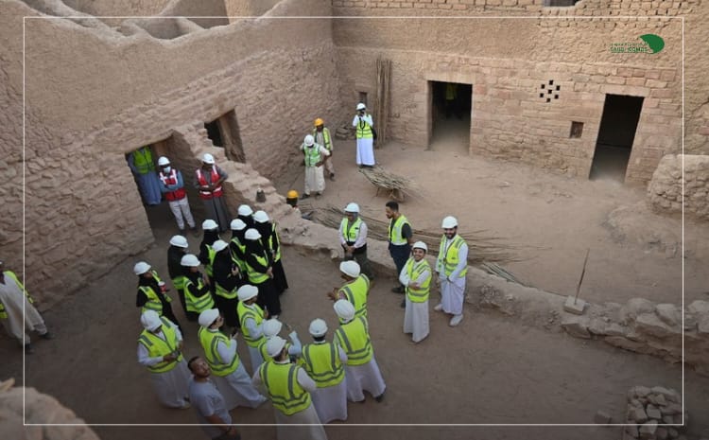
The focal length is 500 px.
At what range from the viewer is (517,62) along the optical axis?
36.9 ft

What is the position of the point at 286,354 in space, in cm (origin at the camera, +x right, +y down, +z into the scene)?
(-63, 126, 464)

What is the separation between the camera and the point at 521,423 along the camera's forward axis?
5527 millimetres

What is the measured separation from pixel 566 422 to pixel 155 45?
826 cm

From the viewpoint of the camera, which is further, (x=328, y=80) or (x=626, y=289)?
(x=328, y=80)

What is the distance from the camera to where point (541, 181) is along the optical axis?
11570 millimetres

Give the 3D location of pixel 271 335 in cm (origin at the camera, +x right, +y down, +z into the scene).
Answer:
(-81, 113, 484)

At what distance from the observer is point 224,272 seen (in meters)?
6.58

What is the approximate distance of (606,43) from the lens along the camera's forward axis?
10.2 metres

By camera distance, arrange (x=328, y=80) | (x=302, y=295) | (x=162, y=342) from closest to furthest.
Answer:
(x=162, y=342)
(x=302, y=295)
(x=328, y=80)

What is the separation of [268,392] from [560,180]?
30.1 ft

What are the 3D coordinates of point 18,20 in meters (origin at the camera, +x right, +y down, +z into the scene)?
(-4.46, -2.65, 6.59)

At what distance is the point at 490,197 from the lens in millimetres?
11031

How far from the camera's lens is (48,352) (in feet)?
22.5

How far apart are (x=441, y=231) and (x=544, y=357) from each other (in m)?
3.86

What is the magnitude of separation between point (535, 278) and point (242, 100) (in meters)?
6.88

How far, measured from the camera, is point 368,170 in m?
12.0

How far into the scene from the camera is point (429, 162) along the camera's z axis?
41.8 feet

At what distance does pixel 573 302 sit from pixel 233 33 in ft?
26.3

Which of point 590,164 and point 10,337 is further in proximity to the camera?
point 590,164

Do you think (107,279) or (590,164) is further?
(590,164)

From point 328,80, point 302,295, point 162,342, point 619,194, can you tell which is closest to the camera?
point 162,342

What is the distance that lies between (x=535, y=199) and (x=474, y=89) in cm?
307
